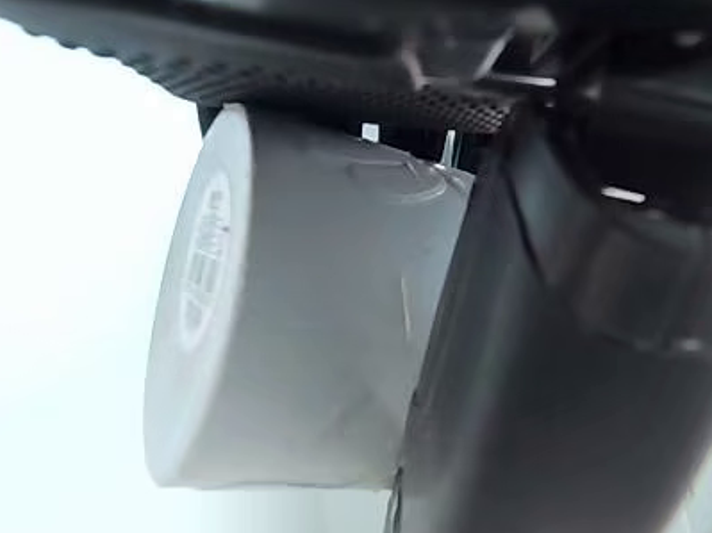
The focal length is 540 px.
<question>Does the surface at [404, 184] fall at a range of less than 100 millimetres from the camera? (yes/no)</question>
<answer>yes</answer>
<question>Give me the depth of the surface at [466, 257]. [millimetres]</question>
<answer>63</answer>
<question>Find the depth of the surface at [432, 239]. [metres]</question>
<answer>0.082</answer>
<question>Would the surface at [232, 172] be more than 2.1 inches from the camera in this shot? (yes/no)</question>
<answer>yes</answer>
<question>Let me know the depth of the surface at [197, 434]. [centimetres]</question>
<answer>7.6</answer>
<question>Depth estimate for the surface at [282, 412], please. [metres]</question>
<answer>0.077</answer>
